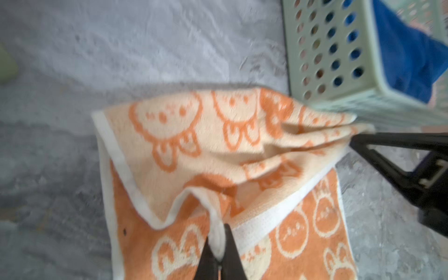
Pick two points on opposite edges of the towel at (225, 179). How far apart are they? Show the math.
True size ≈ 20.0 cm
Edge pixels: (103, 196), (333, 165)
Size in pixels = √((333 − 103)² + (196 − 165)²) = 232 px
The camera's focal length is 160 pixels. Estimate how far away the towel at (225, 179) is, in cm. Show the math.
Depth = focal length × true size / size in pixels = 160 × 20.0 / 232 = 13.8 cm
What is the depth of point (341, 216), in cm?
20.3
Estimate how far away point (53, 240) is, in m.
0.087
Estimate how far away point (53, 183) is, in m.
0.090
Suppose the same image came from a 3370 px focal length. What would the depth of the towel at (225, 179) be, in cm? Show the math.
Depth = focal length × true size / size in pixels = 3370 × 20.0 / 232 = 290.5 cm
